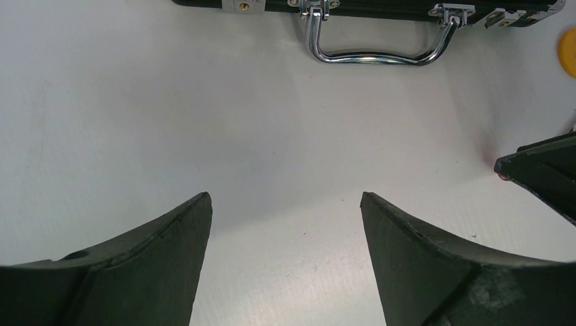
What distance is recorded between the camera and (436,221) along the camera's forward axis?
0.771 feet

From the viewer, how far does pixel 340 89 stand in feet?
0.741

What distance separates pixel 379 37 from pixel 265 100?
10.7 cm

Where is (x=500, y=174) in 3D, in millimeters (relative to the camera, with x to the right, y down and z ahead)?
(172, 9, 236)

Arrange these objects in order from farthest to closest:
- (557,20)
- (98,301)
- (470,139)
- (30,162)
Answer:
1. (557,20)
2. (470,139)
3. (30,162)
4. (98,301)

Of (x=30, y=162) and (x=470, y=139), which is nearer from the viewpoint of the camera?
(x=30, y=162)

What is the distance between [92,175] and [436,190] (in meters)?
0.254

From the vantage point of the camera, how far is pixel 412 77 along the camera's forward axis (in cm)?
23.8

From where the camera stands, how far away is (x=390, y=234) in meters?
0.107

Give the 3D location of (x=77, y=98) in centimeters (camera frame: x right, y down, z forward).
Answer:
(-14.0, -4.3, 19.0)

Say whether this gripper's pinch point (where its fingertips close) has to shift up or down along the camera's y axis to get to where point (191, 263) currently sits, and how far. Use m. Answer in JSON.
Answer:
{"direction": "down", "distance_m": 0.022}

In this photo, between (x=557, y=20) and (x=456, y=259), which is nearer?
(x=456, y=259)

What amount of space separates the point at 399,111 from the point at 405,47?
0.177ft

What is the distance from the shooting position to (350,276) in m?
0.218

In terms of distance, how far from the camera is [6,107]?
7.19 inches

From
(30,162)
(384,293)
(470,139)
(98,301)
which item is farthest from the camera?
(470,139)

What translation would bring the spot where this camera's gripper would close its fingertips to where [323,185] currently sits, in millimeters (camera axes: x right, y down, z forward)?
(27, -2, 69)

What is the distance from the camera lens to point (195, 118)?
20.4 centimetres

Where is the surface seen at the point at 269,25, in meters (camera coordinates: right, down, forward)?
(-0.015, -0.104, 0.218)

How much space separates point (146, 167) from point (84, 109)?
2.17 inches

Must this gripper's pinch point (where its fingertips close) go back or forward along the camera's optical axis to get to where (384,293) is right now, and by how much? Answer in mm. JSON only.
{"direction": "back", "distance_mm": 35}

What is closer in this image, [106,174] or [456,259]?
[456,259]

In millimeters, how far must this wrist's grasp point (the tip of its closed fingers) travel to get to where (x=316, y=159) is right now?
76

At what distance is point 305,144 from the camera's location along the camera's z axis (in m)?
0.218

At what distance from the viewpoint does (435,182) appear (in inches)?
9.32

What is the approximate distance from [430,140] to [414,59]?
0.220 ft
